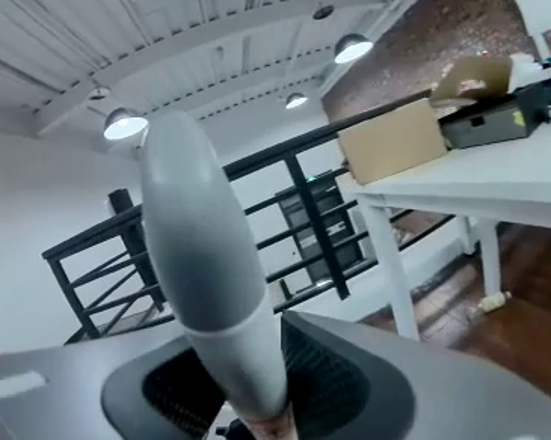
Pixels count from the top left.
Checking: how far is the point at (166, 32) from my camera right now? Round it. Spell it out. two hundred ten centimetres
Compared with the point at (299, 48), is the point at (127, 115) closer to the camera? yes
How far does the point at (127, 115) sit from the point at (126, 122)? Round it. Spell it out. eleven centimetres
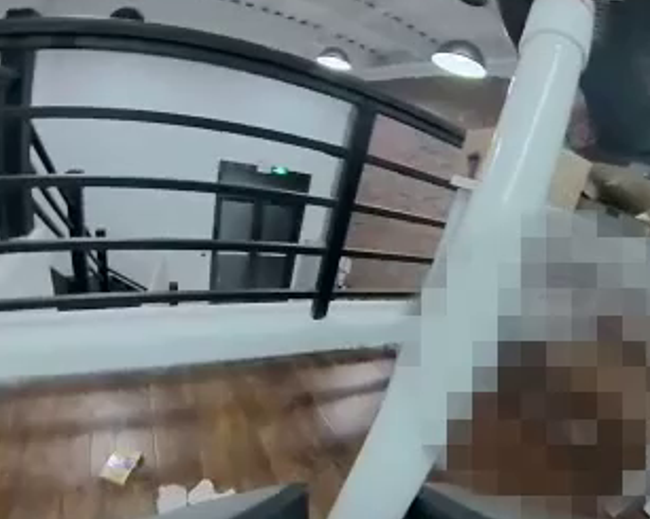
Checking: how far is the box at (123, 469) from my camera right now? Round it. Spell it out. fifty-nine centimetres
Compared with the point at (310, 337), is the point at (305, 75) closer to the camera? yes
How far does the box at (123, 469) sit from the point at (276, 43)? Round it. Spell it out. six hundred fifty-six centimetres
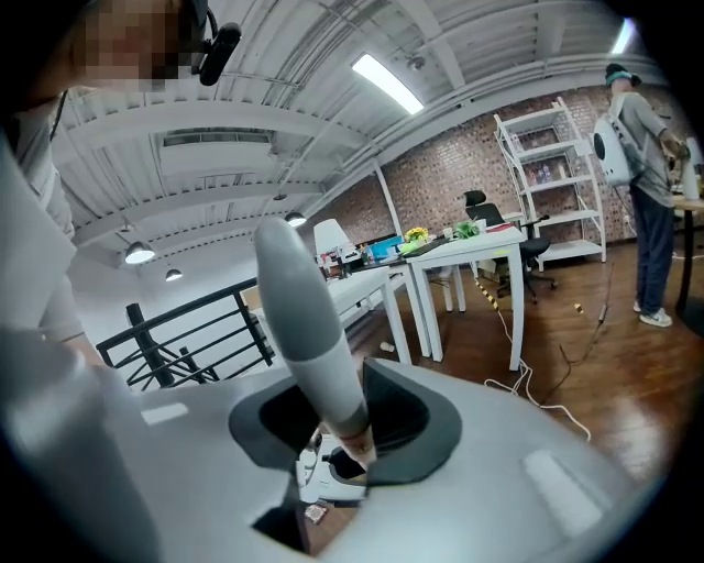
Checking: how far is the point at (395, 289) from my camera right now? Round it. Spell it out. two hundred ninety-six centimetres
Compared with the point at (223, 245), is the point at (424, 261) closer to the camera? yes
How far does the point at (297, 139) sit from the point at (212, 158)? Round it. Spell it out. one hundred forty centimetres
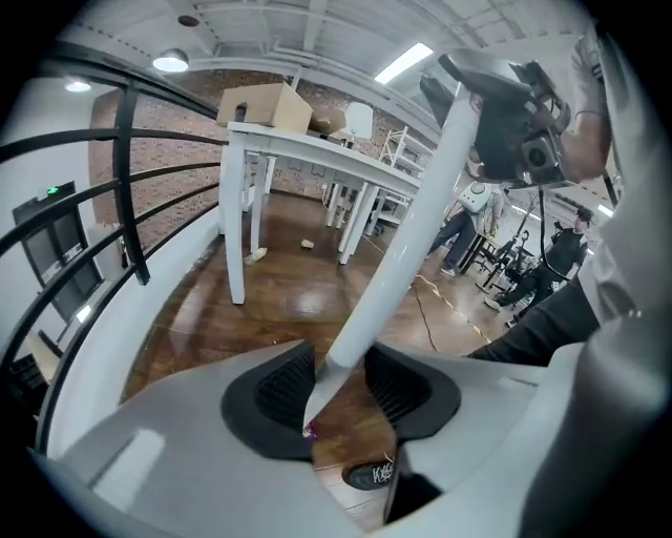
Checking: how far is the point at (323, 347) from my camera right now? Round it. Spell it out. sixty-eight centimetres
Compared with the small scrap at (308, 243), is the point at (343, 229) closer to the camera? no
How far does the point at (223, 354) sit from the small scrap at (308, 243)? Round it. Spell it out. one hundred ten centimetres
